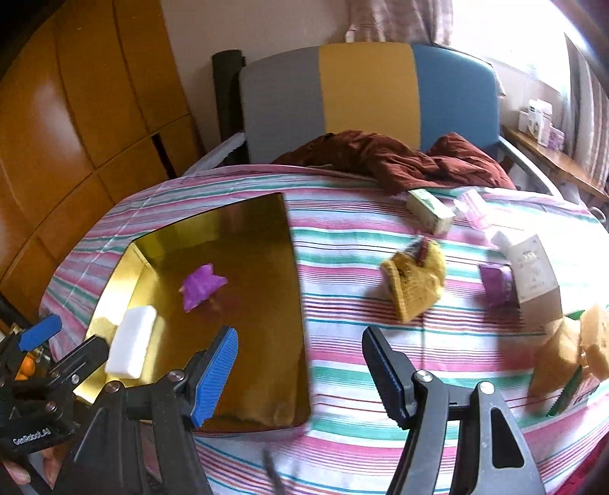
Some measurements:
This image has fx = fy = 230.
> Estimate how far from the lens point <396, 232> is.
Approximately 29.3 cm.
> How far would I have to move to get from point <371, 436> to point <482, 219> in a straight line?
Approximately 31.4 cm.
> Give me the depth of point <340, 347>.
Approximately 20.0 cm.
